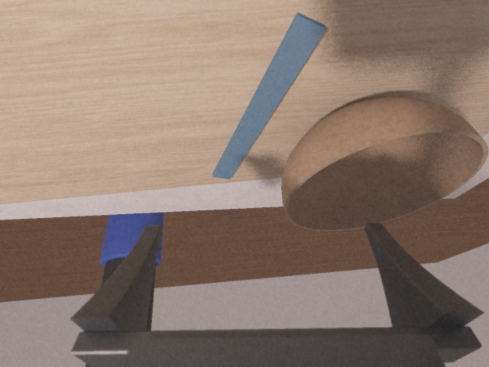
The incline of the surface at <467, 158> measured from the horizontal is 86 deg.
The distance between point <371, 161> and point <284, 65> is 14.1 centimeters.
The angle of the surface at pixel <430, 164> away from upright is 22 deg.
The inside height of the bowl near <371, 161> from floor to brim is 5.8 centimeters.
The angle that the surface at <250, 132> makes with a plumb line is 90 deg.
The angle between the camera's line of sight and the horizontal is 32 deg.
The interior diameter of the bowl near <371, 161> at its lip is 13.2 centimeters.
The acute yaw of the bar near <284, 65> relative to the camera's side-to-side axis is 67 deg.
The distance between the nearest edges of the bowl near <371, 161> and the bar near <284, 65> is 2.8 centimeters.
